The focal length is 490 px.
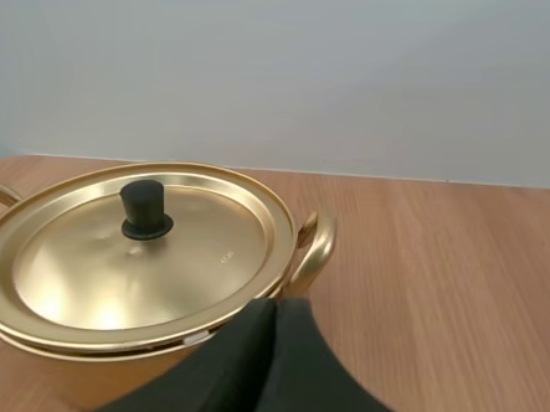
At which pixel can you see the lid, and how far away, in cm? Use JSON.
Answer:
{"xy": [130, 266], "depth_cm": 23.8}

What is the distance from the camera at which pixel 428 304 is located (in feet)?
1.09

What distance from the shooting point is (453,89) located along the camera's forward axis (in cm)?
43.8

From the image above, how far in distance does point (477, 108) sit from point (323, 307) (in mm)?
255

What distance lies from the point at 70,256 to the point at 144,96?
265 mm

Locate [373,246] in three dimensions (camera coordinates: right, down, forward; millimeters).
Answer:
(81, 33, 392)

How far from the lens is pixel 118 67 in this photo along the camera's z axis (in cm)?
47.0

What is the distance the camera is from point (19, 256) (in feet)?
0.88

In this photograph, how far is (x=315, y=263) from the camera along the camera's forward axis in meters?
0.22

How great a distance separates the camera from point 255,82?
18.13 inches

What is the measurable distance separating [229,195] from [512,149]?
1.011 ft

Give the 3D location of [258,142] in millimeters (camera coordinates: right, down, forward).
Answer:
(-15, -65, 494)

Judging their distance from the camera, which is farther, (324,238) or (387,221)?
(387,221)

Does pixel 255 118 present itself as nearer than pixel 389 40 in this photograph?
No

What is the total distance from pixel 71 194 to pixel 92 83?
0.699ft

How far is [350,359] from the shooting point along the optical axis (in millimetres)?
293

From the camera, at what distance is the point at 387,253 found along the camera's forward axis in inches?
15.11

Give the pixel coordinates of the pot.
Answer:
[56,379]

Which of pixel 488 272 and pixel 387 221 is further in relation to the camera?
pixel 387 221
